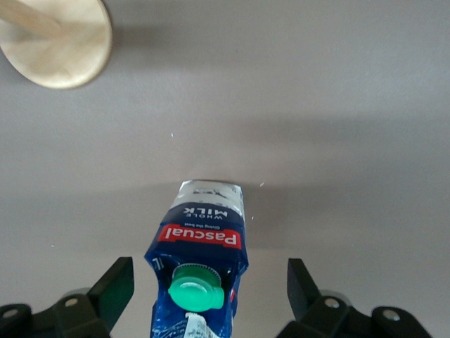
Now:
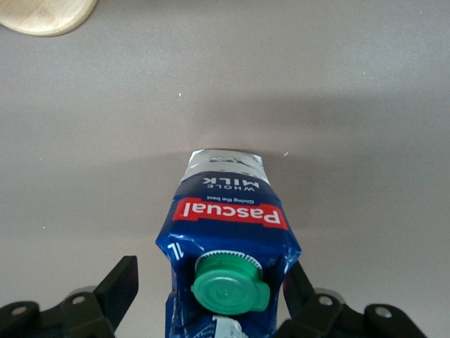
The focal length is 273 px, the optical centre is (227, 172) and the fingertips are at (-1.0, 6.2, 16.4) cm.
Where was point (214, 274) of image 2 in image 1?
[185, 281]
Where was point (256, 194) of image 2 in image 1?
[223, 222]
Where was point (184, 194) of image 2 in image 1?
[168, 221]
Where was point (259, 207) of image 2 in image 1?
[222, 232]
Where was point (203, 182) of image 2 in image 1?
[184, 212]
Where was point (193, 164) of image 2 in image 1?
[180, 194]
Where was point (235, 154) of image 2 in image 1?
[217, 185]
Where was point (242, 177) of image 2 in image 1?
[215, 207]
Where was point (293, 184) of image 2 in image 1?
[269, 209]
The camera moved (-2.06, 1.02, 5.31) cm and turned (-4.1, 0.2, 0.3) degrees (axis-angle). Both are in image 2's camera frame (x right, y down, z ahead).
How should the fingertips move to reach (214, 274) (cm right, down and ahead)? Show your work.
Match in image 1: (185, 281)
Lens distortion: small
With the camera's turn undone = (185, 281) rotated by (4.1, -0.2, -0.3) degrees = (186, 259)
Shift in x = 186 − 214 = -28 px
Pixels from centre = 186 − 227 = -41 px
Depth = (focal length × move right − pixels from centre × move ahead) / shift = (273 × (-2.06) − (-41) × 5.31) / (-28) = (-562.38 − (-217.71)) / (-28) = -344.67 / (-28) = 12.3 cm
Right of the camera = (x − centre x) × depth / focal length = (214 − 227) × 12.3 / 273 = -0.6 cm
Down from the camera = (y − centre y) × depth / focal length = (274 − 172) × 12.3 / 273 = 4.6 cm
Offset = (right, down, depth) − fingertips = (-0.6, 4.6, 12.3) − (-1.0, 6.2, 16.4) = (0.4, -1.6, -4.1) cm
Between the fingers? no
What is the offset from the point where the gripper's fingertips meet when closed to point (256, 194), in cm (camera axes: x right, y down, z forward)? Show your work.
Match in image 1: (223, 222)
Lens distortion: small
With the camera's turn undone = (223, 222) rotated by (4.1, -0.2, -0.3) degrees = (222, 202)
Shift in x = 222 − 256 = -34 px
Pixels from centre = 222 − 227 = -5 px
Depth = (focal length × move right − pixels from centre × move ahead) / shift = (273 × (-2.06) − (-5) × 5.31) / (-34) = (-562.38 − (-26.55)) / (-34) = -535.83 / (-34) = 15.8 cm
Right of the camera = (x − centre x) × depth / focal length = (256 − 227) × 15.8 / 273 = 1.7 cm
Down from the camera = (y − centre y) × depth / focal length = (194 − 172) × 15.8 / 273 = 1.3 cm
Offset = (right, down, depth) − fingertips = (1.7, 1.3, 15.8) − (-1.0, 6.2, 16.4) = (2.7, -4.9, -0.6) cm
Between the fingers? no
